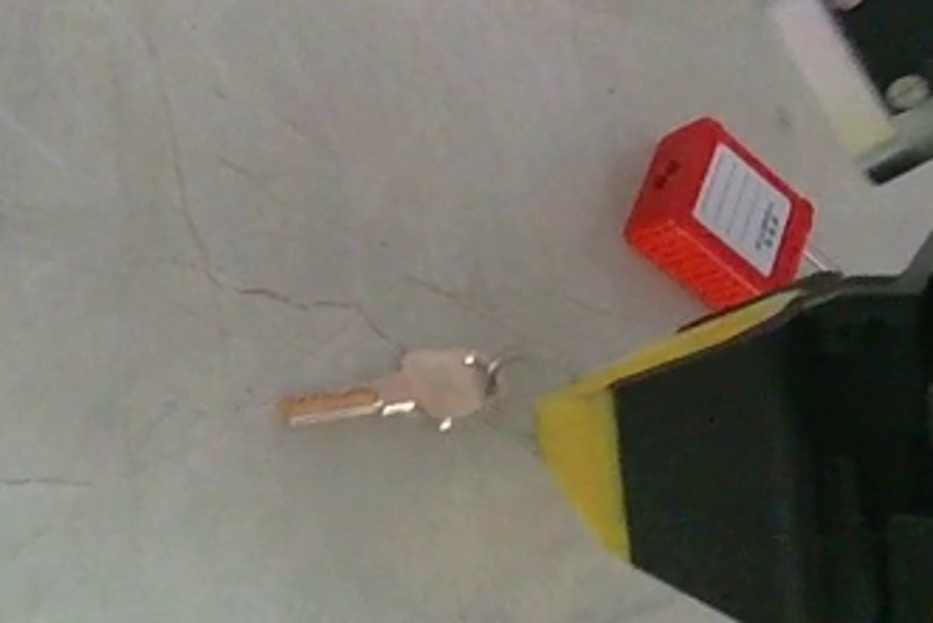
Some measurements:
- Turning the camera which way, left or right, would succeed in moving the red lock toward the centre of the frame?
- Right.
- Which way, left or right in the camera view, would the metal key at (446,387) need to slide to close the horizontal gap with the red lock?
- Right.
